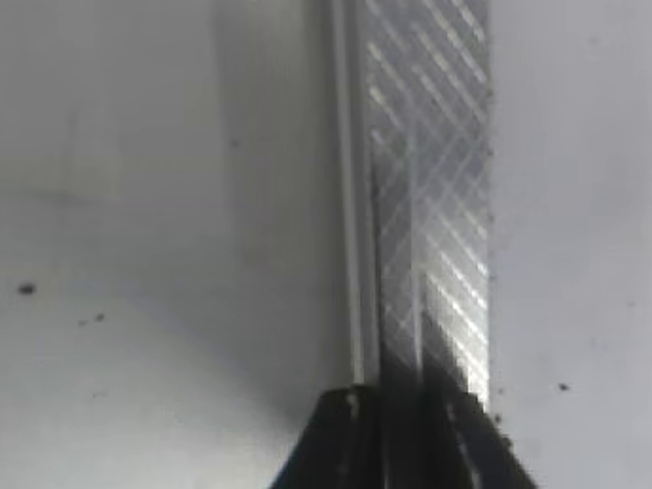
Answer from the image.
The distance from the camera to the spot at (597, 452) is 5 inches.
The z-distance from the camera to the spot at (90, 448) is 5 inches.
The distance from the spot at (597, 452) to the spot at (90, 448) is 3 inches.
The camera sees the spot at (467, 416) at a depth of 4 inches.
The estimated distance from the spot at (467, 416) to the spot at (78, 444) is 2 inches.
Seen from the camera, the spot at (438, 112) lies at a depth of 4 inches.
